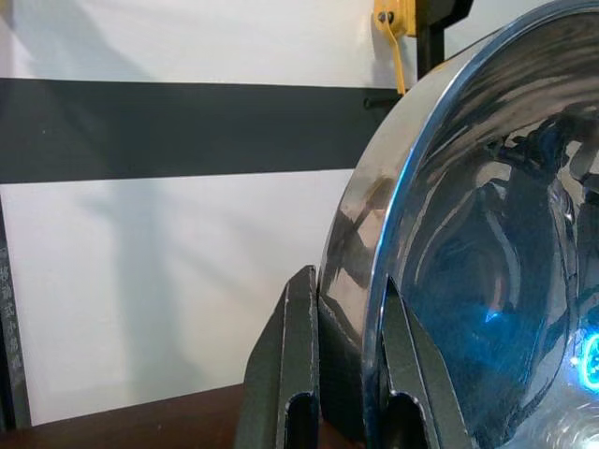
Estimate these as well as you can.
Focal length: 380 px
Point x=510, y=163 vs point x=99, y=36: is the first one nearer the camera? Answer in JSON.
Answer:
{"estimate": true}
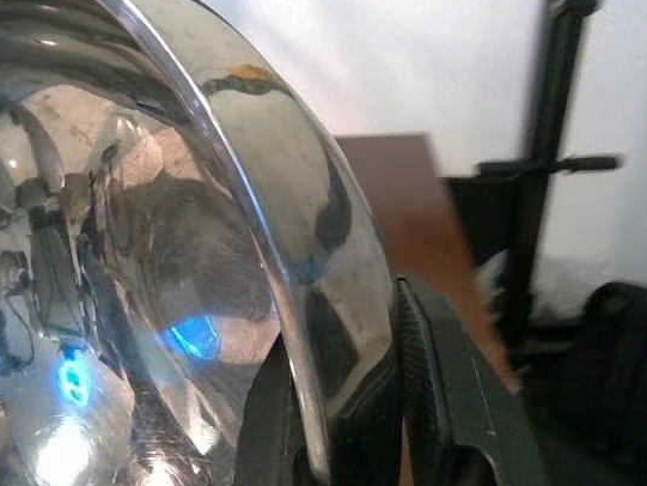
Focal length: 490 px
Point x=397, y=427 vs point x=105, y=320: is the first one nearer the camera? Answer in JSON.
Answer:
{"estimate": true}
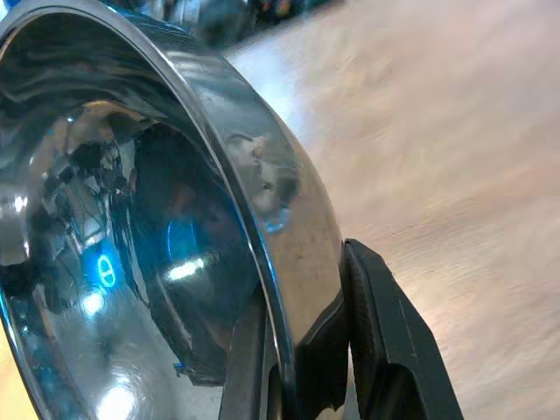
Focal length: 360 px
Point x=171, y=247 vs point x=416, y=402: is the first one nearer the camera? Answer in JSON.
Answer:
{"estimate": false}
